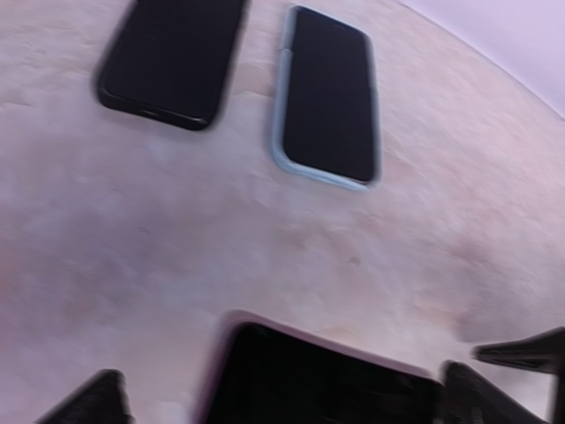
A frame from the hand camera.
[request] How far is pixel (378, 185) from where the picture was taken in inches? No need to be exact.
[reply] Approximately 10 inches.
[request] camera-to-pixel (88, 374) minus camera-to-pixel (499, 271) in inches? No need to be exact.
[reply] Approximately -5 inches.
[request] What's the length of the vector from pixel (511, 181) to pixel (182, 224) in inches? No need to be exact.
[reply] Approximately 13 inches.
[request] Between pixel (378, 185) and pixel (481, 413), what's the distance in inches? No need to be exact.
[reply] Approximately 8 inches.
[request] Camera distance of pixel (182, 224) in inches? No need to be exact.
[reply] Approximately 7 inches.
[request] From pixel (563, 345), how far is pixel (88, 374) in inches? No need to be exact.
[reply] Approximately 10 inches.
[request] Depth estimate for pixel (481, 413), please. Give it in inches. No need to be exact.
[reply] Approximately 3 inches.
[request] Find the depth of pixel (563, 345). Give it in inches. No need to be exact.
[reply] Approximately 7 inches.
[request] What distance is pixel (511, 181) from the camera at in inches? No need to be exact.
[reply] Approximately 13 inches.
